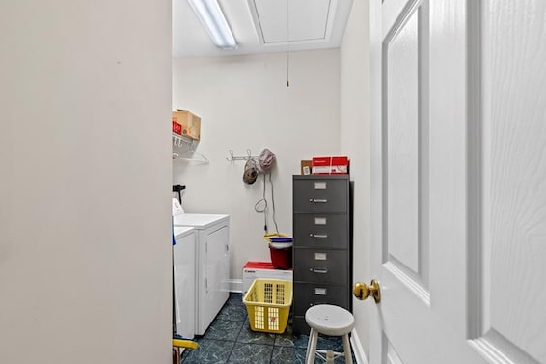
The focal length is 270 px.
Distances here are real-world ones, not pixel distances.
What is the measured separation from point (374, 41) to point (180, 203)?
282cm

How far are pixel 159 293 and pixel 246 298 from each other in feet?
5.11

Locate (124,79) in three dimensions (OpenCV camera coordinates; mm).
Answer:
(-427, -294, 782)

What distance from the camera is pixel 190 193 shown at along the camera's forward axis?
3.28 m

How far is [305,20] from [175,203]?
218 centimetres

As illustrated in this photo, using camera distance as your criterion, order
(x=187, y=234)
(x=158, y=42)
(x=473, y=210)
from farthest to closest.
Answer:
(x=187, y=234), (x=158, y=42), (x=473, y=210)

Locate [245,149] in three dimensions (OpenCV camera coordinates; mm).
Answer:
(-327, -386, 3209)

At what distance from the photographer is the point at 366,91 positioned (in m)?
1.82

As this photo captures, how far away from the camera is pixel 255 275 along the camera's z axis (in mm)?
2735

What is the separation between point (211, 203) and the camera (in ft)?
10.6

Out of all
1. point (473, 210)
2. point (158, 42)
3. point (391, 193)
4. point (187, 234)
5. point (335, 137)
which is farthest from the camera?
point (335, 137)

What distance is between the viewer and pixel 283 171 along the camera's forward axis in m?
3.15

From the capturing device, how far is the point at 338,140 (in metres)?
3.11

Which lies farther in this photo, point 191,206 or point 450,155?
point 191,206

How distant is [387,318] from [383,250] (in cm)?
18

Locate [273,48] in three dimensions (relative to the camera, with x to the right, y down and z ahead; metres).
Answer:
(0.00, -1.49, 3.07)

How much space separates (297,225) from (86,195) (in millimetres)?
1782

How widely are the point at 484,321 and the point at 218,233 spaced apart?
2401 mm

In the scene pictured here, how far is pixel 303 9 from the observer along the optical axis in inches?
94.8

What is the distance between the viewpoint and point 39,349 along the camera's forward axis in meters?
0.53

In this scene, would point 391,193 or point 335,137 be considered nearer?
point 391,193

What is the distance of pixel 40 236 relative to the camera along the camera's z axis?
1.74 feet

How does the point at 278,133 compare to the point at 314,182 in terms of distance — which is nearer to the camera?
the point at 314,182
